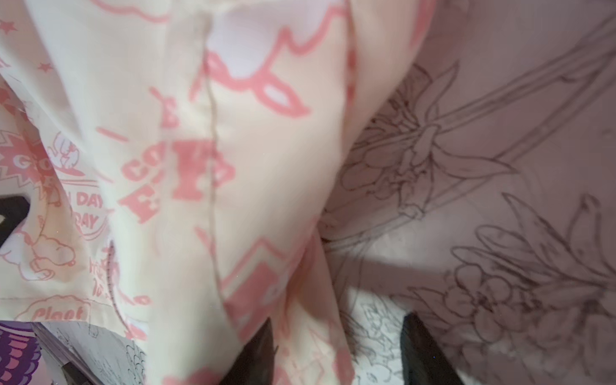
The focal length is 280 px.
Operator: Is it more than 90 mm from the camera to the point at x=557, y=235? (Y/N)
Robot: N
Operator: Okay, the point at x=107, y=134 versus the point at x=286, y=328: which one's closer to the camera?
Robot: the point at x=107, y=134
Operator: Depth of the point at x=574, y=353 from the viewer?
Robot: 65 mm
